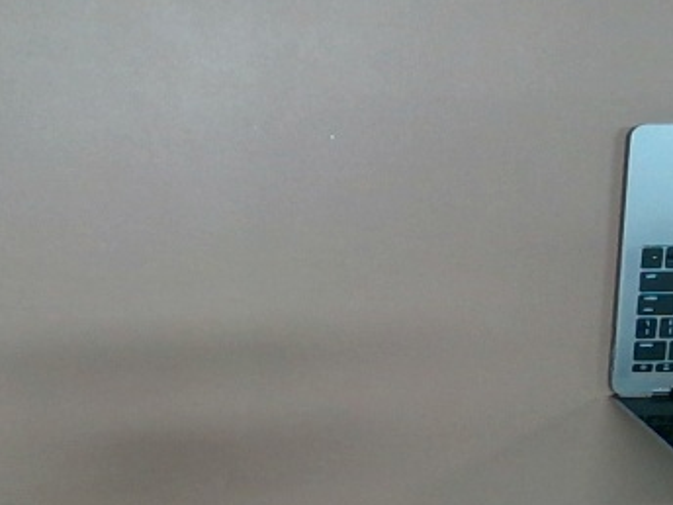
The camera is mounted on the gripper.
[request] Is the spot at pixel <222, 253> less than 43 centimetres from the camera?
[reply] nope
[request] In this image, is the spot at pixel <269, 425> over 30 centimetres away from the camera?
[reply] yep
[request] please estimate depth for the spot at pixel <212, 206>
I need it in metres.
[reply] about 0.561 metres
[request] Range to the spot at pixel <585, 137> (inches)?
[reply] about 23.7 inches
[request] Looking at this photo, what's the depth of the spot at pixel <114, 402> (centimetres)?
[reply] about 56.3 centimetres
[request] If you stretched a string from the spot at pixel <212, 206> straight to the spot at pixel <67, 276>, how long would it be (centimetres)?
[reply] about 12.1 centimetres
